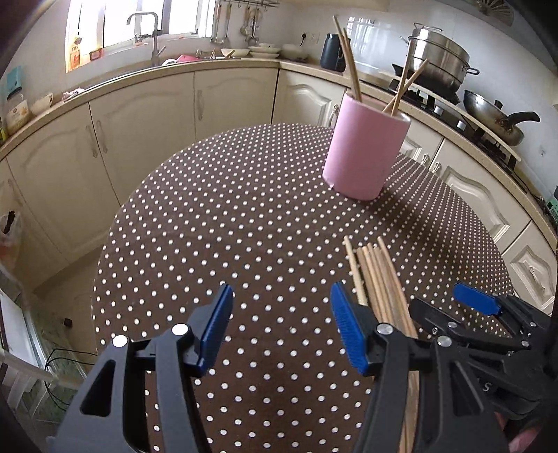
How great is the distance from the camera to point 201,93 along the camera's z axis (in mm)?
718

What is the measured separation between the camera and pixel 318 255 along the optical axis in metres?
0.185

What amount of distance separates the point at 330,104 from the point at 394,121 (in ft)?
2.410

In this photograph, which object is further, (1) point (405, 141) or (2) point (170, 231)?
(1) point (405, 141)

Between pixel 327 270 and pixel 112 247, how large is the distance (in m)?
0.199

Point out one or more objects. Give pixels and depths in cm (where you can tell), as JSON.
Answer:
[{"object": "steel pot", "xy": [436, 59]}, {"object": "round dotted table", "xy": [216, 223], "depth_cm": 19.3}, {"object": "pink holder", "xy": [363, 153], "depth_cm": 20.6}, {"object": "wok", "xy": [495, 115]}]

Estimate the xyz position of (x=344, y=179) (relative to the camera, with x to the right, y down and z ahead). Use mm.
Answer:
(74, -62, 239)

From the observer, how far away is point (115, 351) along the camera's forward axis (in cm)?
5.2

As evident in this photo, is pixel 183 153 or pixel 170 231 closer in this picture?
pixel 170 231

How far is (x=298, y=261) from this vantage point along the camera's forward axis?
0.178 m

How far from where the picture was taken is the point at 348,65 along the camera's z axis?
197mm

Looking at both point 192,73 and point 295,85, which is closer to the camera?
point 192,73

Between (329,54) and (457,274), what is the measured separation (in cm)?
119.9

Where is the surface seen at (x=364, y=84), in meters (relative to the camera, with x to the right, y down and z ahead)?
(0.305, -0.539, 0.601)

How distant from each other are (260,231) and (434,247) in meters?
0.207

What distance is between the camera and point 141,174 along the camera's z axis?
0.776 metres

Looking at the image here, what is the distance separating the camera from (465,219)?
273 mm

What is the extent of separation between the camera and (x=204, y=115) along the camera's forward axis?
806 mm
